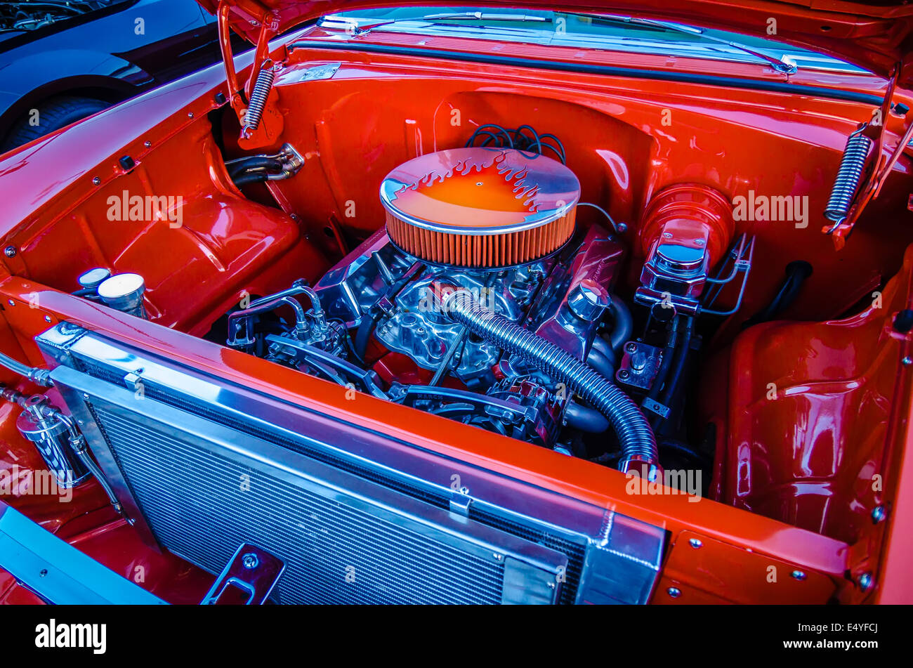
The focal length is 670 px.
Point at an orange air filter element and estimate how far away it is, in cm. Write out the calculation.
Location: (480, 207)
Endpoints: (384, 207), (576, 205)
Apparent size = sqrt((576 - 384)^2 + (207 - 205)^2) = 192 px
Real size: about 33.4 cm
Depth = focal length * real size / apparent size = 670 * 33.4 / 192 = 116.6 cm
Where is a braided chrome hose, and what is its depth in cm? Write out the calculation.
Location: (560, 372)
Endpoints: (446, 286), (657, 453)
Apparent size = sqrt((657 - 446)^2 + (453 - 286)^2) = 269 px
Real size: about 42.4 cm
Depth = focal length * real size / apparent size = 670 * 42.4 / 269 = 105.6 cm
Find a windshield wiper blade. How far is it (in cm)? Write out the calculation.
Location: (430, 17)
Endpoints: (320, 24), (550, 19)
Apparent size = sqrt((550 - 320)^2 + (24 - 19)^2) = 230 px
Real size: about 54.4 cm
Depth = focal length * real size / apparent size = 670 * 54.4 / 230 = 158.5 cm
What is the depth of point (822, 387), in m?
1.008
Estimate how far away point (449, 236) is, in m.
1.129
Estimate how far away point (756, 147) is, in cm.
120.2
